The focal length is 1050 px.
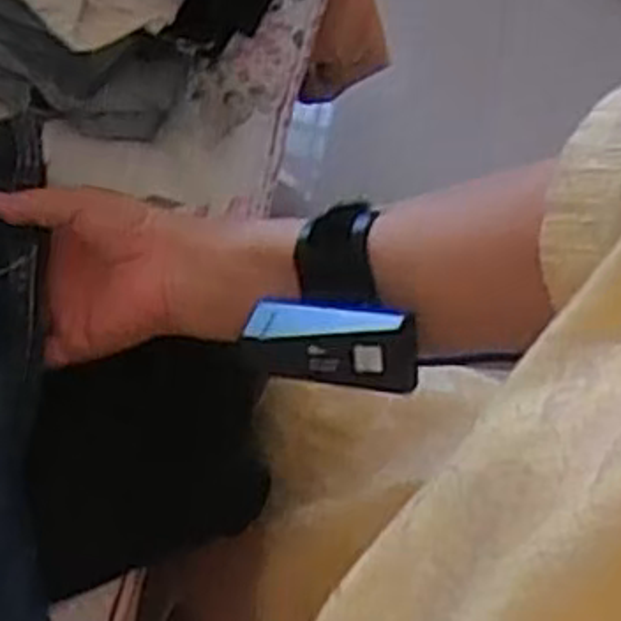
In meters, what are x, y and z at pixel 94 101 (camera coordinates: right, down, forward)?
(-0.136, -0.132, 0.644)

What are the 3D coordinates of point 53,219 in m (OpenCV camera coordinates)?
(-0.134, -0.047, 0.535)

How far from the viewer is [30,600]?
480mm

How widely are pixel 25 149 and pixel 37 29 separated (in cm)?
9.0

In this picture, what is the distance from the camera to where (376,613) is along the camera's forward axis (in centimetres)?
33.9

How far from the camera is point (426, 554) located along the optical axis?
0.325 m

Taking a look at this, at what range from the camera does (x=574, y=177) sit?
1.279 ft

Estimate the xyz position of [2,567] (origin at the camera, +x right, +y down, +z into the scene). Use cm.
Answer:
(-14.0, 11.5, 48.0)

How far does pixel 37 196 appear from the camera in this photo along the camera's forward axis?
0.527m

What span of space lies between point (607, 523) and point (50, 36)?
0.468 m

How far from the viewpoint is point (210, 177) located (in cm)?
68.6

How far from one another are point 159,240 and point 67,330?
0.077 meters

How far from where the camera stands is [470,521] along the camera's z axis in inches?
12.17

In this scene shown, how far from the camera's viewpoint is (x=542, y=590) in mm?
269

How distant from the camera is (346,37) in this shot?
3.346 ft

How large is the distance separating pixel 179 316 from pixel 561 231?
0.647ft
